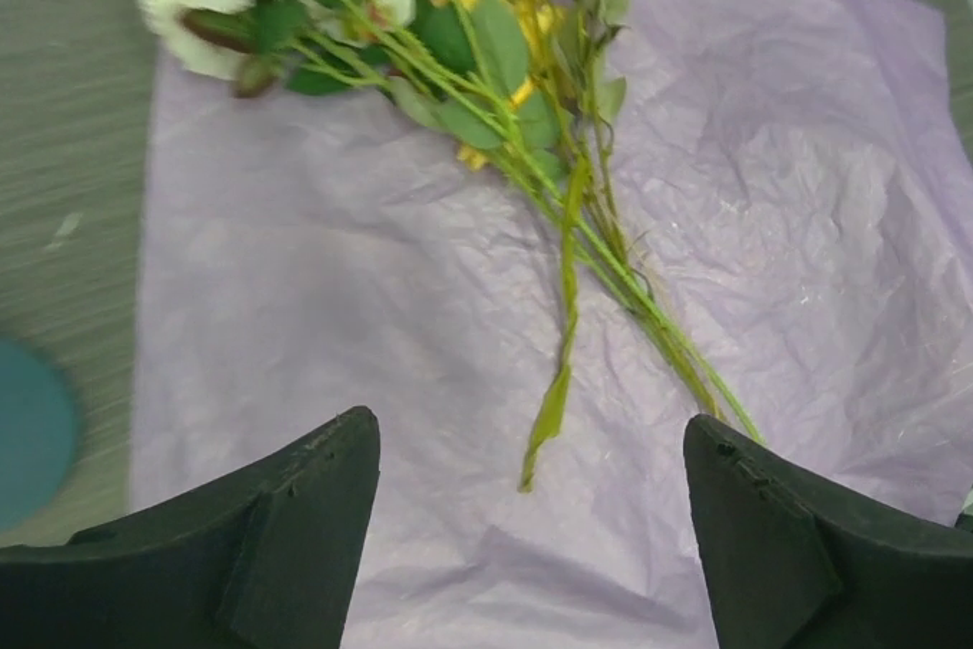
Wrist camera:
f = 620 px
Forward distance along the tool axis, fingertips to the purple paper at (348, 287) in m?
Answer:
about 0.168 m
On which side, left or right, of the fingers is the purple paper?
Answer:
left
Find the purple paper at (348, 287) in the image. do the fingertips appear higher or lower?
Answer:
lower
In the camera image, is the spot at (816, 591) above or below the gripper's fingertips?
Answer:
below
